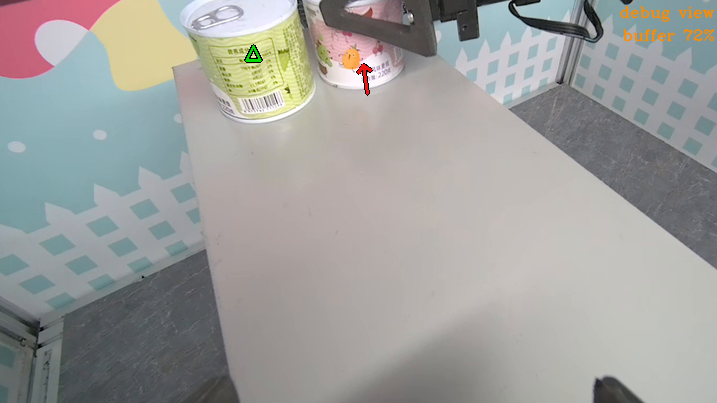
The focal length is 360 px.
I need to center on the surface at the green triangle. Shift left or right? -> left
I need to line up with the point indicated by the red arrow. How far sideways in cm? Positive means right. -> -3.2
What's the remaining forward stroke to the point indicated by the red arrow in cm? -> 22.3
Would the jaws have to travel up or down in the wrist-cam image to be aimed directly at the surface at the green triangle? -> up
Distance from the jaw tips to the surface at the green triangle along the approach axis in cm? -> 18.1
